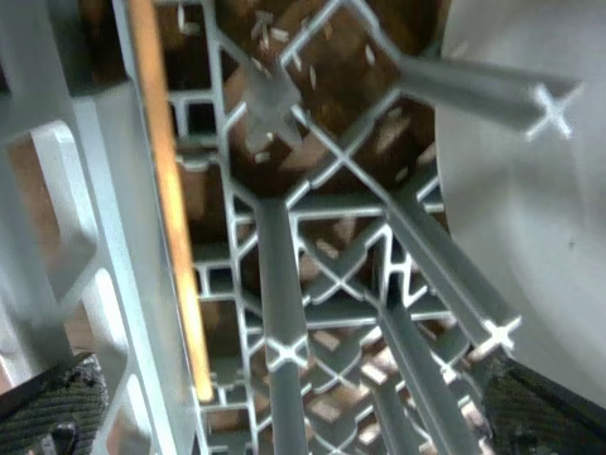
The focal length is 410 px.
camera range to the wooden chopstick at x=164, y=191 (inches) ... 6
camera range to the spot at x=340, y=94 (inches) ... 6
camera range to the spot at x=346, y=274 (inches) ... 7
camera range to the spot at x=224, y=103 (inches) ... 6
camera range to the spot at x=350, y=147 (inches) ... 7
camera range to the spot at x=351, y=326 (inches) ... 8
